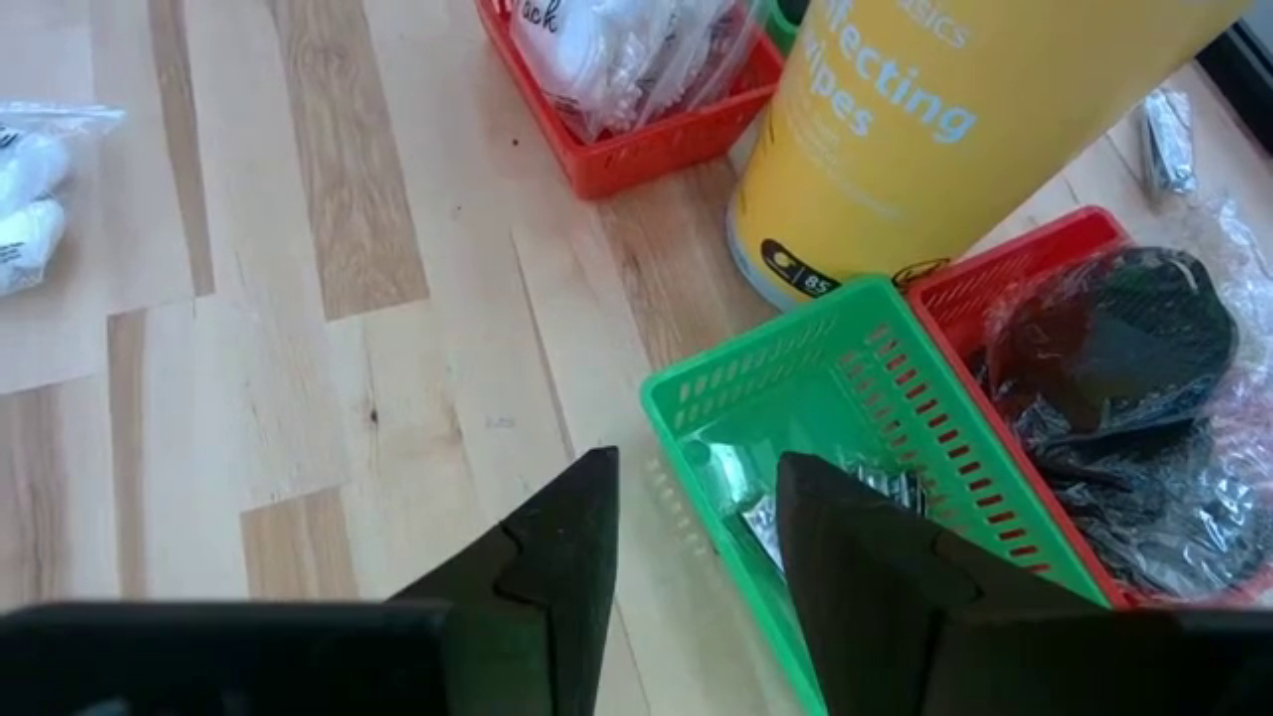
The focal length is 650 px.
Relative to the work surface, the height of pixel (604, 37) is 2 inches.
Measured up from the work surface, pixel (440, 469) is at 0 inches.
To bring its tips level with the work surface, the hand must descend 7 inches.
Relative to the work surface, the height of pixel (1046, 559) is 2 inches.
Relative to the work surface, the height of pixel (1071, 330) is 2 inches.
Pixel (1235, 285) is 3 inches above the work surface.
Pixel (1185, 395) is 3 inches above the work surface.
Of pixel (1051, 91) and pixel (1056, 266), pixel (1051, 91) is higher.
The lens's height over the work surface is 11 inches.
